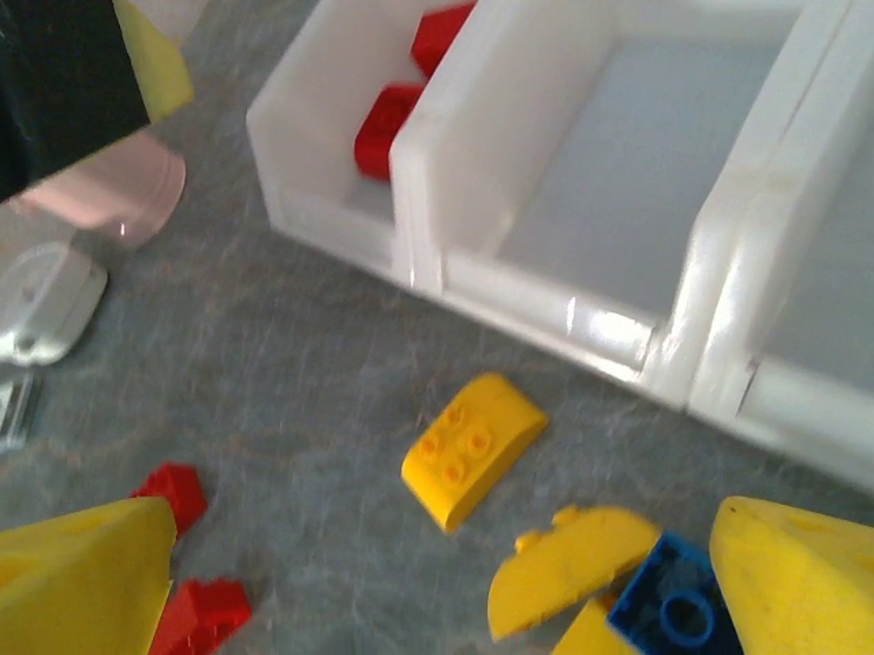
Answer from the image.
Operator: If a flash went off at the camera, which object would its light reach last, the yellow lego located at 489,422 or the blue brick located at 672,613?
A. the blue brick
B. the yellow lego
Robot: B. the yellow lego
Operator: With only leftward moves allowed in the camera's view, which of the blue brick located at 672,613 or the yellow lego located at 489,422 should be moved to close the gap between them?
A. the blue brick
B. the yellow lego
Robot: A. the blue brick
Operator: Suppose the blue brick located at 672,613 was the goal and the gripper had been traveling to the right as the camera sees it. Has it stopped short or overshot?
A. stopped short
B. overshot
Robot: A. stopped short
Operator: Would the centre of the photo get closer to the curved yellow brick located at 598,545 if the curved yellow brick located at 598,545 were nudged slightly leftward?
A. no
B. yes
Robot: B. yes
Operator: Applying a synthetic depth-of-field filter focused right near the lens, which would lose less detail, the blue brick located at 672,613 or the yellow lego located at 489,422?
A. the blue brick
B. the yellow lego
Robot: A. the blue brick
